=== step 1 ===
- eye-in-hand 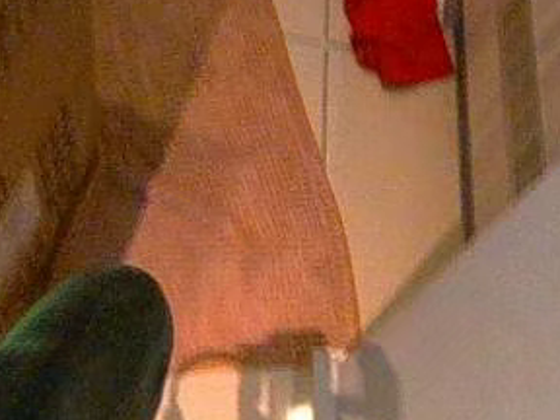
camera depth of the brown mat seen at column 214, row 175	88.0 centimetres
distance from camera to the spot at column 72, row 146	72.2 centimetres
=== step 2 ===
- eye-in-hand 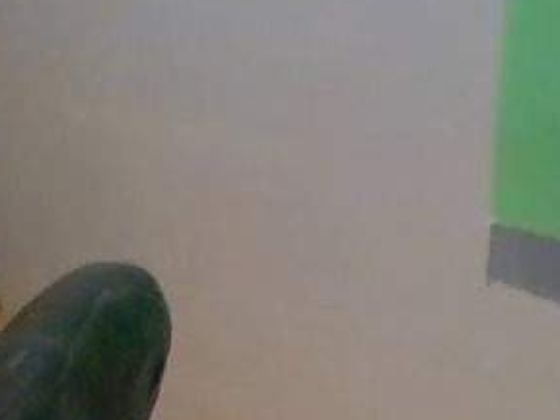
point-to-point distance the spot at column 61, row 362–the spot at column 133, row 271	2.3 centimetres
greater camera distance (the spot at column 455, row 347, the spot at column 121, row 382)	the spot at column 455, row 347
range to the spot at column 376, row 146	52.0 centimetres
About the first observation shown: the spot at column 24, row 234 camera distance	66.2 centimetres
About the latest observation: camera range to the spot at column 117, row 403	8.6 centimetres
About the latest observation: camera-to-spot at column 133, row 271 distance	9.6 centimetres
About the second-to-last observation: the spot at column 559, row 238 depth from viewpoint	38.0 centimetres
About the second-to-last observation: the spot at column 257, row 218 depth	86.9 centimetres
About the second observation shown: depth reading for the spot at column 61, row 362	7.4 centimetres
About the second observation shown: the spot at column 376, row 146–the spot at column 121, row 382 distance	44.5 centimetres
